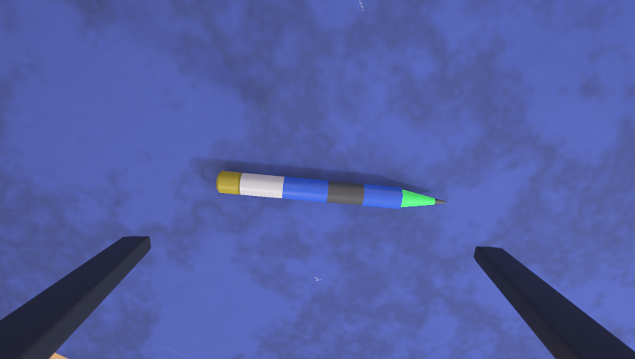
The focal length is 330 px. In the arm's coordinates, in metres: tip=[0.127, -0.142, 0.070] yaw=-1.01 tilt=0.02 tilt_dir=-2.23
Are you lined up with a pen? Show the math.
Pen: pixel (320, 191)
Going straight down, the gripper lands at: (313, 197)
Offset right in the picture ≈ 0.003 m
Offset up in the picture ≈ 0.003 m
Picture right, in the arm's axes = (cos(yaw), sin(yaw)) = (cos(-1.01), sin(-1.01)) = (0.532, -0.847)
Picture up, in the arm's axes = (-sin(yaw), cos(yaw)) = (0.847, 0.532)
Move = offset right · picture right + offset up · picture up = 0.003 · (0.532, -0.847) + 0.003 · (0.847, 0.532) = (0.004, -0.001) m
Target = tip + move = (0.127, -0.142) + (0.004, -0.001) = (0.131, -0.143) m
Length of the move = √(0.004² + (-0.001)²) = 0.004 m
Lined up (within 0.02 m)? 0.004 < 0.02, so yes
